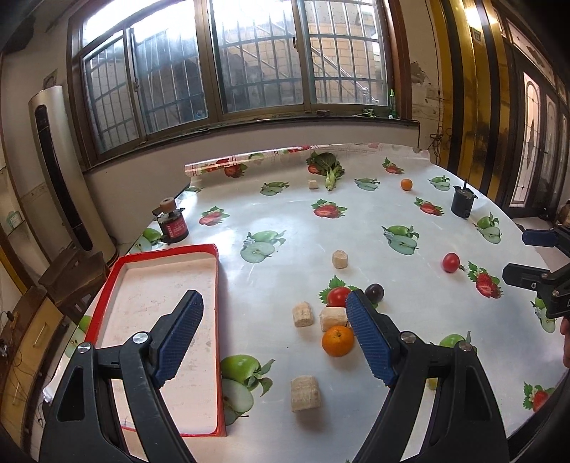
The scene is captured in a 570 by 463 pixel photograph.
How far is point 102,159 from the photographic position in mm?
1503

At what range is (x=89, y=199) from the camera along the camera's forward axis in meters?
1.416

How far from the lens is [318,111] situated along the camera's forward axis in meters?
1.204

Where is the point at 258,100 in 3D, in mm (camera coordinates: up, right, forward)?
(959, -114, 1370)

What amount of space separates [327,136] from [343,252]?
1.185 meters

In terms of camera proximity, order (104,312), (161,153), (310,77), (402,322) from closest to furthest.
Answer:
1. (402,322)
2. (104,312)
3. (310,77)
4. (161,153)

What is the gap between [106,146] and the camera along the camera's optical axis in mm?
1547

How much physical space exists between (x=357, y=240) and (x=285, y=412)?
306mm

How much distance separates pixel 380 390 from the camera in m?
0.169

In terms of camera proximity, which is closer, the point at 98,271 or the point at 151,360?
the point at 151,360

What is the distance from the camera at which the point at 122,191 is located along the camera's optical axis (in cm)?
156.4

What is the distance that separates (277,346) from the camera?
0.238 meters

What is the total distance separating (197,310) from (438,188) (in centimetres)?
70.5

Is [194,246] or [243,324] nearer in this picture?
[243,324]

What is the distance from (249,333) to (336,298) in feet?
0.389

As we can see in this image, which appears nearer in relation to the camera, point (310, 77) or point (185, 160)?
point (310, 77)

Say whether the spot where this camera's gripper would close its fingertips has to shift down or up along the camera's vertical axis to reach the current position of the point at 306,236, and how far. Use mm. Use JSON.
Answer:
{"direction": "up", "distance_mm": 29}

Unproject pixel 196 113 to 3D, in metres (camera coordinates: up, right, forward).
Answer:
(0.917, -0.593, 1.428)

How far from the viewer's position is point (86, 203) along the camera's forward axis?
138.5cm

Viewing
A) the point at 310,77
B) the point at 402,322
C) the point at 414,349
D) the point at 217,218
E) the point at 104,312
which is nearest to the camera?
the point at 414,349

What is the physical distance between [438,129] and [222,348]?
5.756 ft

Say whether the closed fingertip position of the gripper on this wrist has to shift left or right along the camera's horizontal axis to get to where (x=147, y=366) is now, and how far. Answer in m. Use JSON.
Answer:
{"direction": "left", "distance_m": 0.046}

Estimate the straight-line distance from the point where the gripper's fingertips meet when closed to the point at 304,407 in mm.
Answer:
132

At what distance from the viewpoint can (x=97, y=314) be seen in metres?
0.243

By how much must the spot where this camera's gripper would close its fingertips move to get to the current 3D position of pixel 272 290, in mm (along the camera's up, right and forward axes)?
(-47, -2, 183)

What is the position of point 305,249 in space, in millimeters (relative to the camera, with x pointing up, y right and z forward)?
(-27, 54, 380)

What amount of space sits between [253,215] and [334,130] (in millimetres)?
1080
